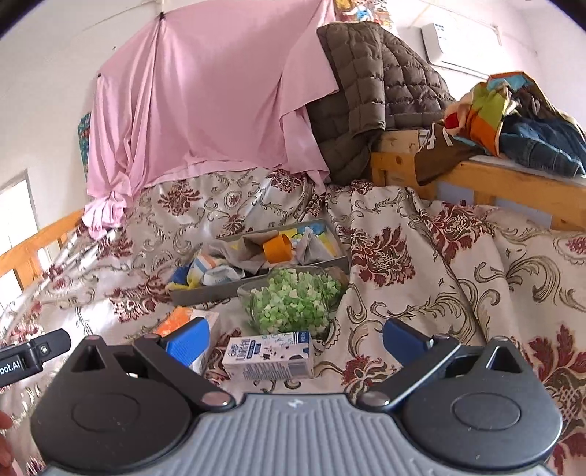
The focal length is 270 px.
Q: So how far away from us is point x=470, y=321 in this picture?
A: ~28.1 cm.
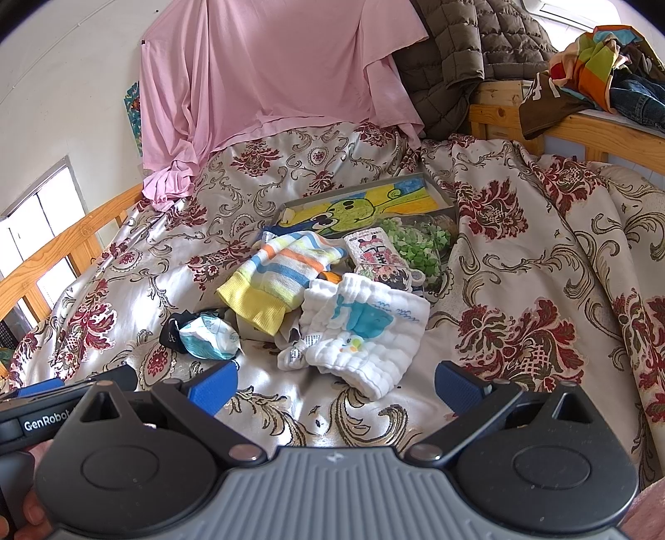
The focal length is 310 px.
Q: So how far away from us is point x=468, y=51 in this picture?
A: ~57.8 cm.
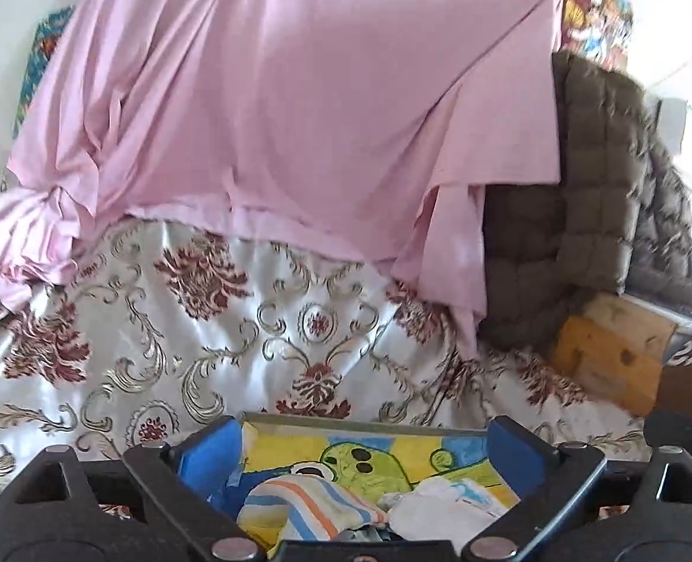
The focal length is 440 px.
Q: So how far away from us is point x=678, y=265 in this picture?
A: ~74.7 cm.
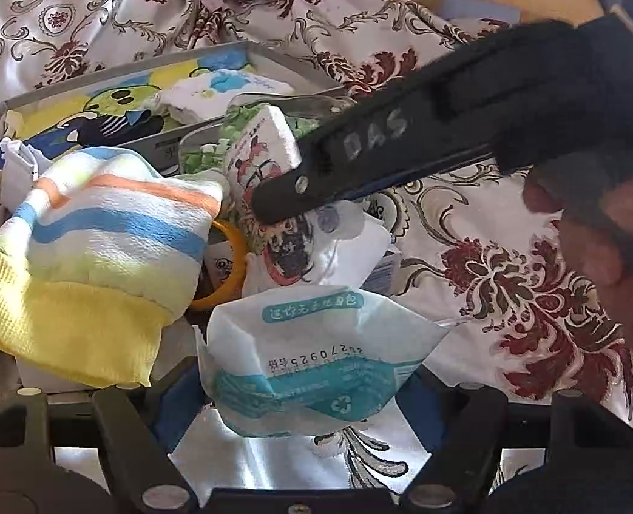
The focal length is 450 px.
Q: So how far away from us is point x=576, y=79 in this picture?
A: ~8.0 cm.
